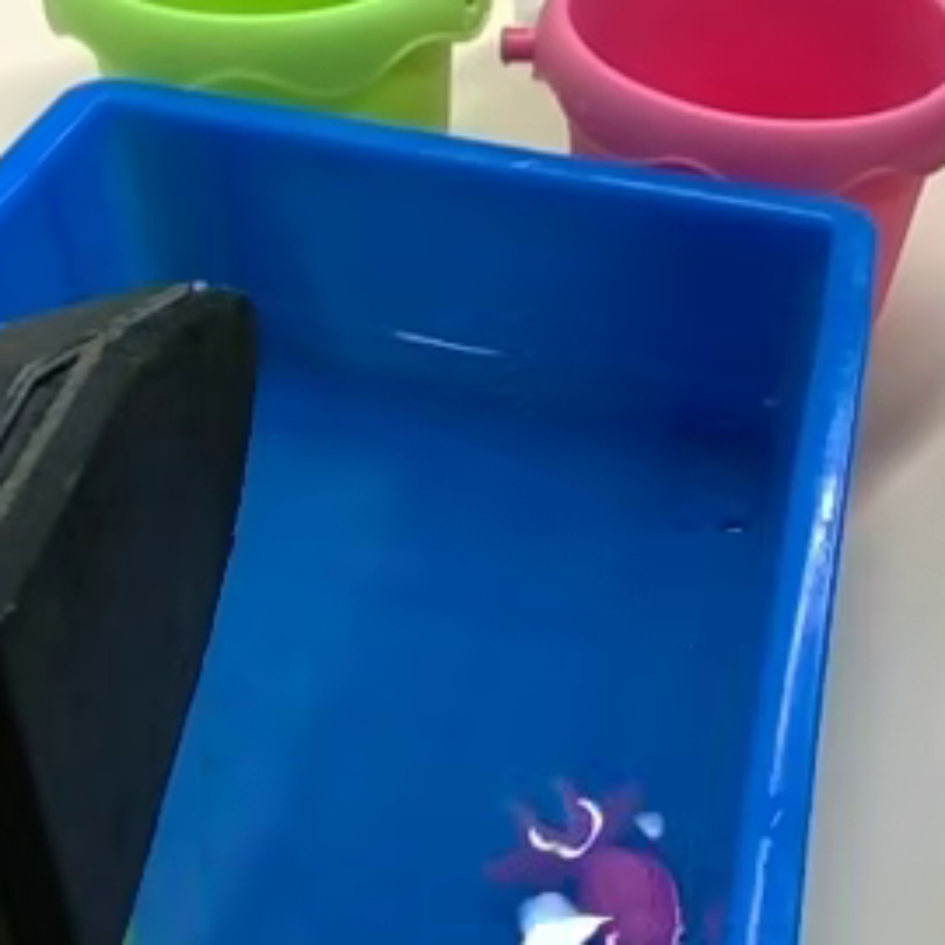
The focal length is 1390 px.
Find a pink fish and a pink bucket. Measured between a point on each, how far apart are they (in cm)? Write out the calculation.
Pink fish: pixel (621, 887), depth: about 25.3 cm
Pink bucket: pixel (782, 57), depth: about 40.7 cm
Difference in the image plane: about 19.1 cm
Depth difference = 40.7 - 25.3 = 15.4 cm
Distance = sqrt(difference in the image plane^2 + depth difference^2) = sqrt(19.1^2 + 15.4^2) = 24.5 cm
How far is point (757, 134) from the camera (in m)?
0.328
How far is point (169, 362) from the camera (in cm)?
8.1
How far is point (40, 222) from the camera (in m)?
0.305
